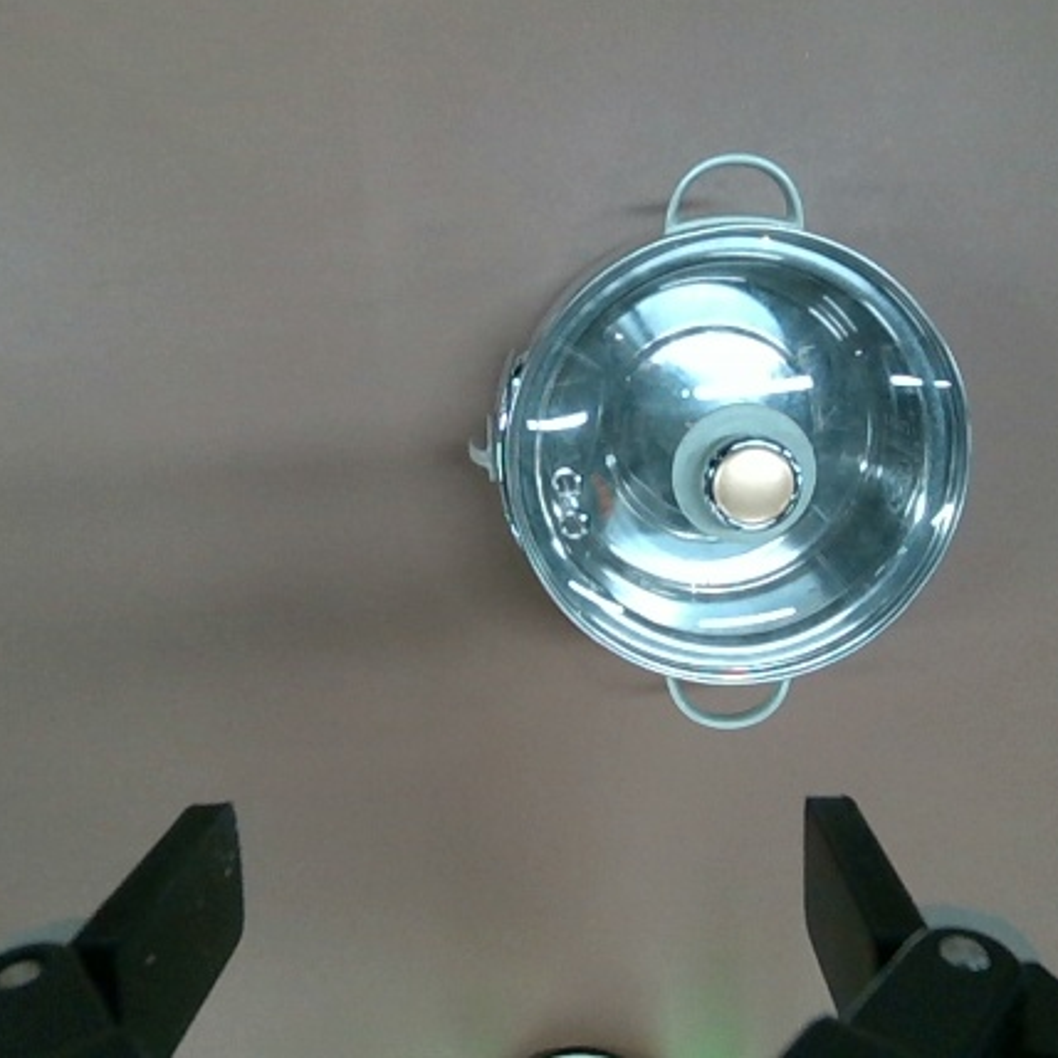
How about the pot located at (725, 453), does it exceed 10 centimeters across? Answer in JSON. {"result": true}
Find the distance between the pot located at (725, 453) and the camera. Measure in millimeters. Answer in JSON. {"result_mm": 449}
